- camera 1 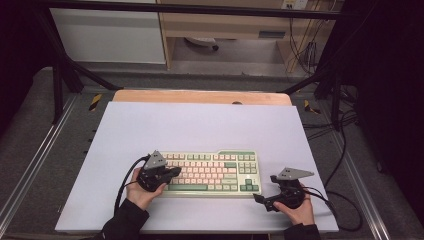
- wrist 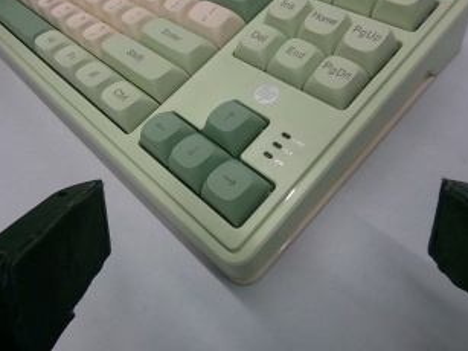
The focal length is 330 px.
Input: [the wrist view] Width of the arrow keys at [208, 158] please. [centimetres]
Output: 1.7
